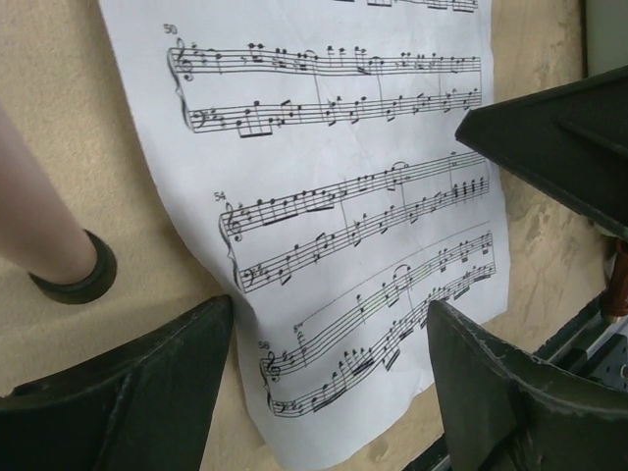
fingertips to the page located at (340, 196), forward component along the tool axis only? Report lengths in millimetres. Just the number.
57
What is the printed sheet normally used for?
Reading music while playing
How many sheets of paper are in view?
There is one sheet of paper.
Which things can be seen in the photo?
Sheet music, black gripper fingers, a pale post with a black foot, a tan surface
